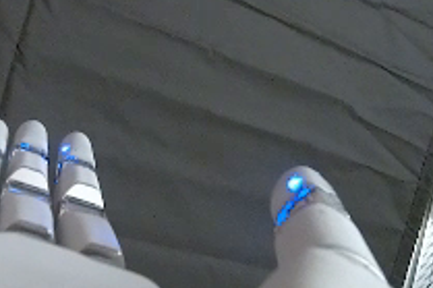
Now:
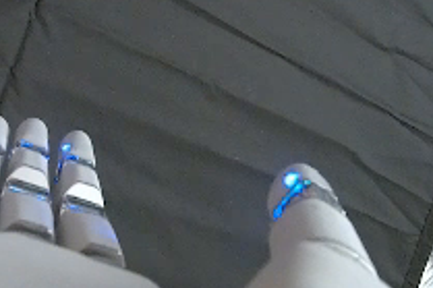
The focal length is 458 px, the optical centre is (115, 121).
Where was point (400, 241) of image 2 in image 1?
[400, 189]
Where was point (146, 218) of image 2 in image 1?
[152, 181]
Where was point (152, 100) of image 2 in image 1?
[153, 67]
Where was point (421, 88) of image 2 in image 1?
[410, 40]
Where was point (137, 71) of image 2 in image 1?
[137, 40]
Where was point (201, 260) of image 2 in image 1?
[210, 218]
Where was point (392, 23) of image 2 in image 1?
out of view
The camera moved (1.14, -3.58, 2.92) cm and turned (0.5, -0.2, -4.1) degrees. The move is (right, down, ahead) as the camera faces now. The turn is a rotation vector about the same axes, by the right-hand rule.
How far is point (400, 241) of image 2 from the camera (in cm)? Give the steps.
Match in image 1: (400, 189)
Lens distortion: small, but non-square pixels can throw off triangulation
Estimated depth ≈ 79.6 cm
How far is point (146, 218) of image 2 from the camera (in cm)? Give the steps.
Match in image 1: (152, 181)
Lens distortion: small, but non-square pixels can throw off triangulation
Estimated depth ≈ 66.8 cm
